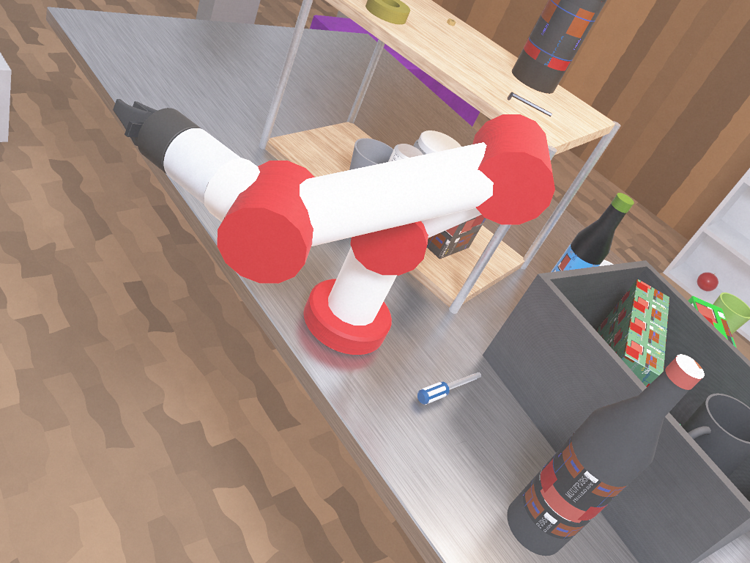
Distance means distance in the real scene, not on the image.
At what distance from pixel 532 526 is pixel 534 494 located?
38 millimetres

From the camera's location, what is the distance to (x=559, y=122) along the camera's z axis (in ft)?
3.303

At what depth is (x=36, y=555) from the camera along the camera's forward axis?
1182 millimetres

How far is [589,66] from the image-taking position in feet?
10.887

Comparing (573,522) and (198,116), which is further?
(198,116)

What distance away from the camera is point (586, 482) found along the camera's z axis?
73.1 cm

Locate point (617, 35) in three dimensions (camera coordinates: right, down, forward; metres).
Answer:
(1.126, -1.140, 3.195)

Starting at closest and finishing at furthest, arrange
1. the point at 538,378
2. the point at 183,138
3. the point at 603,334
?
1. the point at 183,138
2. the point at 538,378
3. the point at 603,334

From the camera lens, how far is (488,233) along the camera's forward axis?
129.4 centimetres

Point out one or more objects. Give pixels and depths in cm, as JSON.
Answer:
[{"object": "bottle", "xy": [598, 462], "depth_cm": 71.4}, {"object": "screwdriver", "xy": [442, 389], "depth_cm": 92.9}]

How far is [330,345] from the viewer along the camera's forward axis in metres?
0.931

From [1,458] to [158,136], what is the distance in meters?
0.848

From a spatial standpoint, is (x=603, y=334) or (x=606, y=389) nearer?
(x=606, y=389)

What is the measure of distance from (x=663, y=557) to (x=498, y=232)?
0.470 m

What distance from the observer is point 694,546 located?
796 mm

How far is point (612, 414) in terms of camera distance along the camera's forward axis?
0.712m

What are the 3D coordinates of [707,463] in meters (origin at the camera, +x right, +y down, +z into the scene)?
(0.374, 0.205, 0.776)

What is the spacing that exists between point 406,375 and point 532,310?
199mm
